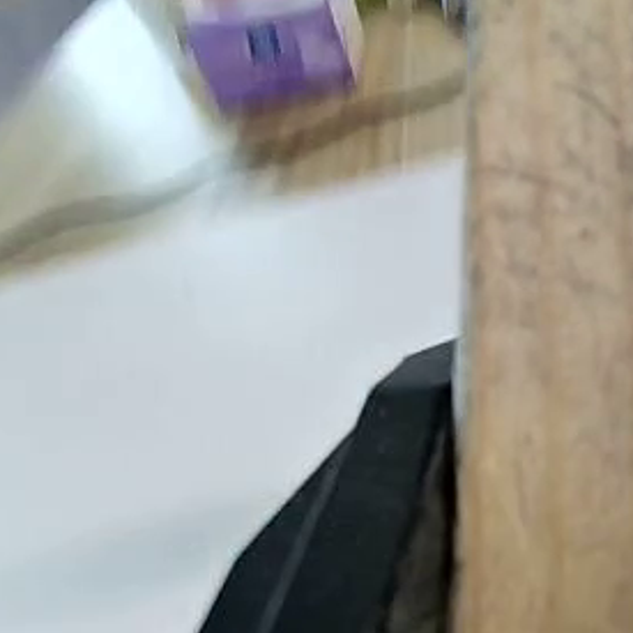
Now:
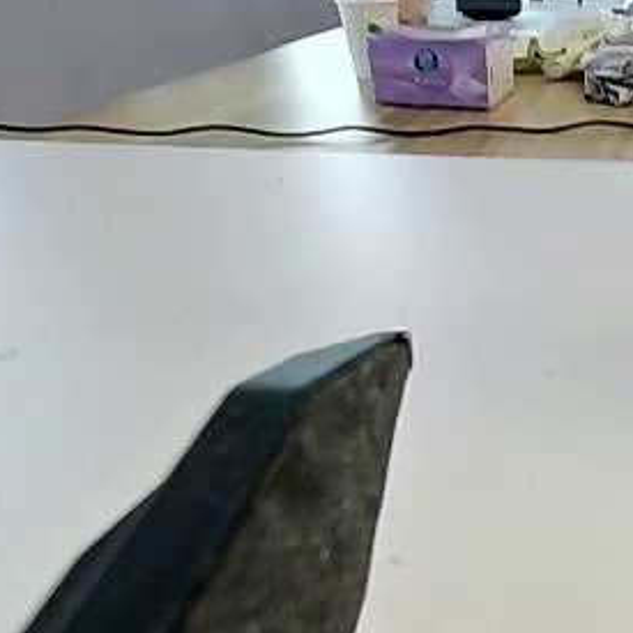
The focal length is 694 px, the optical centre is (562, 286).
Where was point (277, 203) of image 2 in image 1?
[201, 325]
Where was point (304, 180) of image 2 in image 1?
[214, 273]
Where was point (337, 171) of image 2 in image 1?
[245, 250]
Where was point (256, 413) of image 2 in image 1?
on the gripper
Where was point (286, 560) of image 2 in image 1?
on the gripper
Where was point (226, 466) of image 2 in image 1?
on the gripper
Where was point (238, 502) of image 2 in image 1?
on the gripper
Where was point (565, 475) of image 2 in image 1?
out of view
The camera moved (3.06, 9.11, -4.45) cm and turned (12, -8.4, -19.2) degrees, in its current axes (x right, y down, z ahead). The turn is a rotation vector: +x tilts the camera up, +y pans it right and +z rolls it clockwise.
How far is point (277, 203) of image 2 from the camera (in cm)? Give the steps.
Match in image 1: (201, 325)
Lens distortion: small
Corrected for the turn = (201, 325) rotated by (-12, 8.4, 19.2) degrees = (299, 364)
Shift in y = 364 - 203 = 161 px
Pixels from centre = 364 - 286 = 78 px
Depth = (focal length * move down - pixels from centre * move ahead) / shift = (694 * 9.11 - 78 * (-4.45)) / 161 = (6322.34 - (-347.1)) / 161 = 6669.44 / 161 = 41.4 cm
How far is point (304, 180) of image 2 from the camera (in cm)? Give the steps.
Match in image 1: (214, 273)
Lens distortion: small
Corrected for the turn = (214, 273) rotated by (-12, 8.4, 19.2) degrees = (330, 322)
Shift in y = 322 - 180 = 142 px
Pixels from centre = 322 - 286 = 36 px
Depth = (focal length * move down - pixels from centre * move ahead) / shift = (694 * 9.11 - 36 * (-4.45)) / 142 = (6322.34 - (-160.2)) / 142 = 6482.54 / 142 = 45.7 cm
